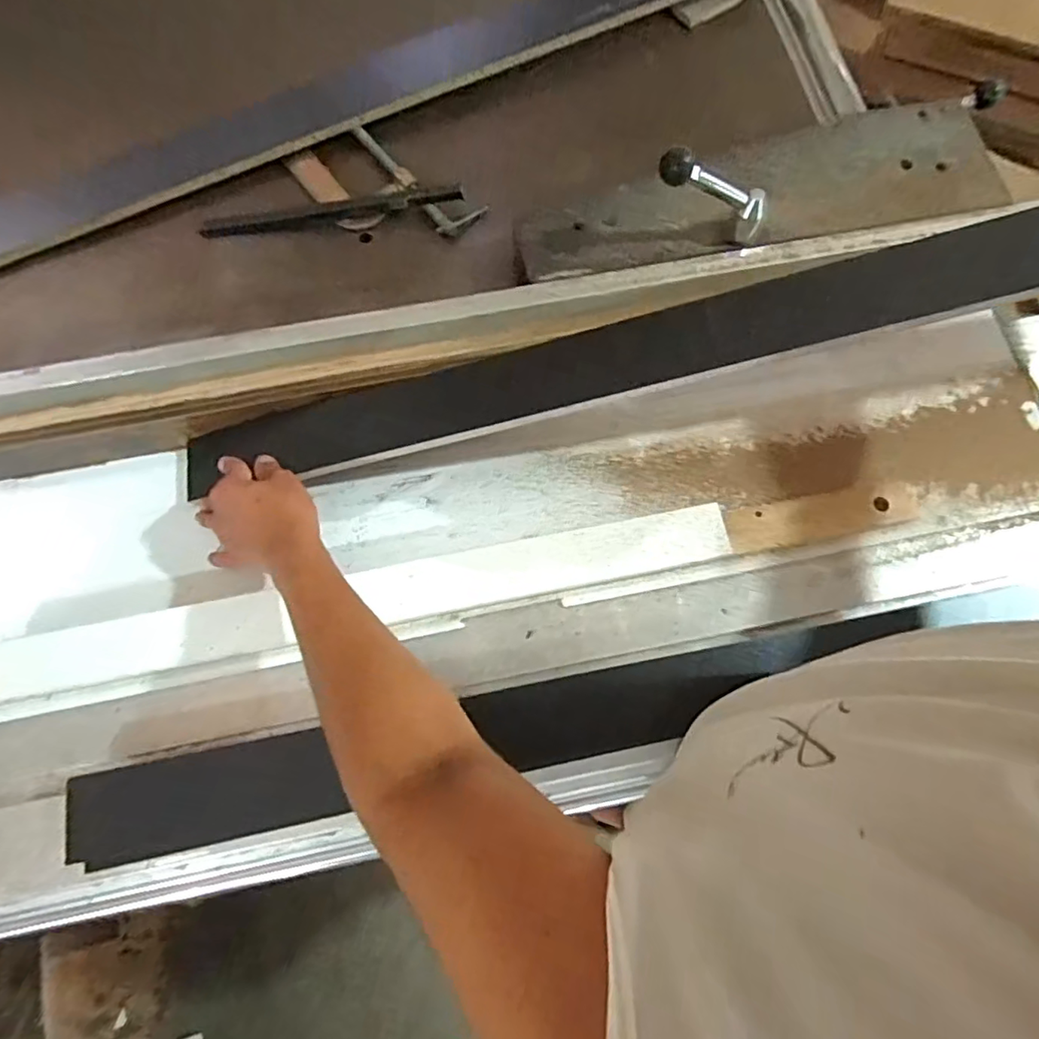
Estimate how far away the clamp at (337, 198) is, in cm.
65.6
